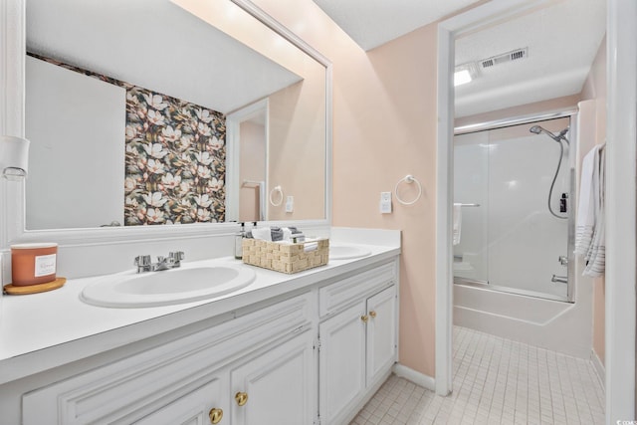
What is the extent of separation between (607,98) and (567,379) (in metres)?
1.65

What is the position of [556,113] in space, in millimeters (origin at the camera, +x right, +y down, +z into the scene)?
(1981, -819, 2199)

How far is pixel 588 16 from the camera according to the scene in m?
1.47

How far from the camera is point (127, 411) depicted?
1.90 ft

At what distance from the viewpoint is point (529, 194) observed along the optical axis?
2621 millimetres

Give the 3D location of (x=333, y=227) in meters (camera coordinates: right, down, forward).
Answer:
(0.12, 0.11, 1.99)

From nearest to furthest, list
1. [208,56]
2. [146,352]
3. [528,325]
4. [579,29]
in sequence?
[146,352], [208,56], [579,29], [528,325]

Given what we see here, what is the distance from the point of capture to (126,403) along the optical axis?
1.89 ft

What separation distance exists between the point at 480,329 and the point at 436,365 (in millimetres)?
1057

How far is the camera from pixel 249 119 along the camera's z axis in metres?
1.48

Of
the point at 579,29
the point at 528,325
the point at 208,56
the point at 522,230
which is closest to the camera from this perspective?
the point at 208,56

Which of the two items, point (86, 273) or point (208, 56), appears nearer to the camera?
point (86, 273)

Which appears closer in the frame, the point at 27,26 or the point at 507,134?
the point at 27,26

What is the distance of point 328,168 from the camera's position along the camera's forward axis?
2006mm

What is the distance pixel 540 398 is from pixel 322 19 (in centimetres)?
278

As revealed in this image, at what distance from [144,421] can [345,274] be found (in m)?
0.85

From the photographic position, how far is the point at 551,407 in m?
1.42

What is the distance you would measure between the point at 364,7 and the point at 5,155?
5.41 ft

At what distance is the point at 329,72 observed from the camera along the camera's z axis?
2010mm

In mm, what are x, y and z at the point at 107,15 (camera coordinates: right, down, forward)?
(-795, -744, 999)

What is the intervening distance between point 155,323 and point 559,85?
10.4 ft

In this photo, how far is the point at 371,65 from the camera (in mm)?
1814
